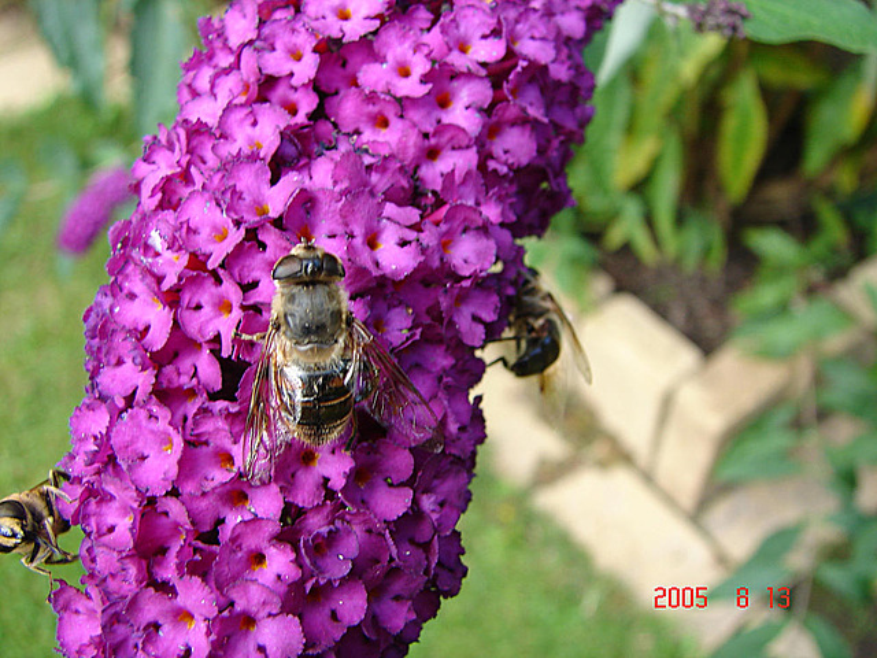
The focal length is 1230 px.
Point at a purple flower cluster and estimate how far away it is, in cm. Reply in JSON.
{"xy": [93, 209], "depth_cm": 59.8}
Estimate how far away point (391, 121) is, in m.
0.36
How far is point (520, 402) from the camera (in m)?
0.72
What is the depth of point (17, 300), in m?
0.81
